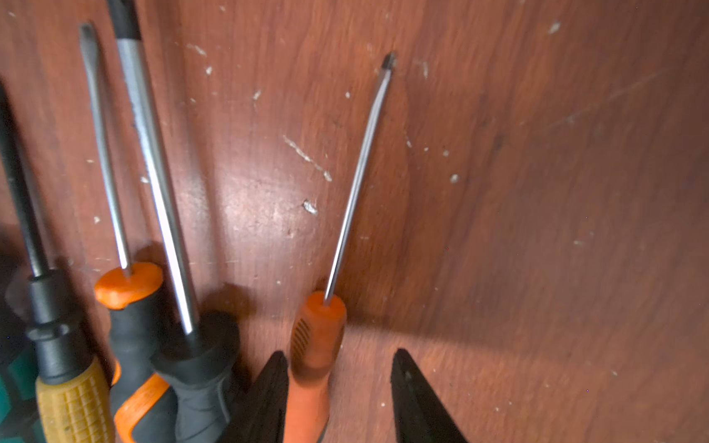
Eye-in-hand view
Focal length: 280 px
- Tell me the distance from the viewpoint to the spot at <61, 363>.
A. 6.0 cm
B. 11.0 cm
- B
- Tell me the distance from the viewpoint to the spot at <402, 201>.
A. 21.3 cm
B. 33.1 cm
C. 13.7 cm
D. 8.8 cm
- D
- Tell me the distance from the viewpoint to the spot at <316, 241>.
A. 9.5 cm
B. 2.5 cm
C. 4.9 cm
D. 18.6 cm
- A
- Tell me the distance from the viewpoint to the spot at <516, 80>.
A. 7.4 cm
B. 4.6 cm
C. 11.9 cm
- A
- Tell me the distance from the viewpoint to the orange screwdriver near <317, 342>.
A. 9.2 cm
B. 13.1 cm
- A
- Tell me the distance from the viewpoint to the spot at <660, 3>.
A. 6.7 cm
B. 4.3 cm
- A
